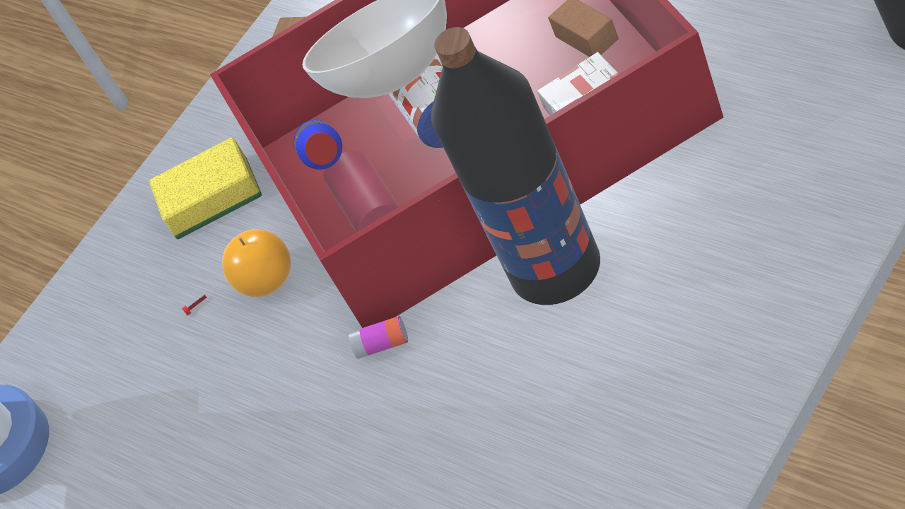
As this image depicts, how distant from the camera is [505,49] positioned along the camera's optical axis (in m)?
1.832

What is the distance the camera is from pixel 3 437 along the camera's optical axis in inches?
66.14

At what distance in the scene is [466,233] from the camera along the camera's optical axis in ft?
5.372

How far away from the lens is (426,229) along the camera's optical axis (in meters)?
1.610

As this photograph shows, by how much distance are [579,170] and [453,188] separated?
0.132 m

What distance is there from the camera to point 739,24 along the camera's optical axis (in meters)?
1.754

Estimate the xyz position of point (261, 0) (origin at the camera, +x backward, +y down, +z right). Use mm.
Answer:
(-3507, -506, -381)

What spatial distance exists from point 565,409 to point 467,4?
1.676 feet

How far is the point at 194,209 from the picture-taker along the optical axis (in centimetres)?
179.9

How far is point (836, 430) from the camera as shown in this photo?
2.532 meters

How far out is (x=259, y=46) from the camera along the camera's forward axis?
1.776 meters

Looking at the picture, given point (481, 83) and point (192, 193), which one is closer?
point (481, 83)

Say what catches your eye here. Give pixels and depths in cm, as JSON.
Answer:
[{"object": "cylinder", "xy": [358, 189], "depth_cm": 170.9}, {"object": "sponge", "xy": [204, 188], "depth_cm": 180.2}]

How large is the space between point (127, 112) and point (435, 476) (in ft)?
6.691

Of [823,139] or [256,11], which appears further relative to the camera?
[256,11]

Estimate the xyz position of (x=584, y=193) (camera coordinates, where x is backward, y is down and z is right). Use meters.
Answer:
(-1.672, -0.058, 0.125)

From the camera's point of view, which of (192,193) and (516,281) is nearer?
(516,281)

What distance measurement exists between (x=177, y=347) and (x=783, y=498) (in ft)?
3.581
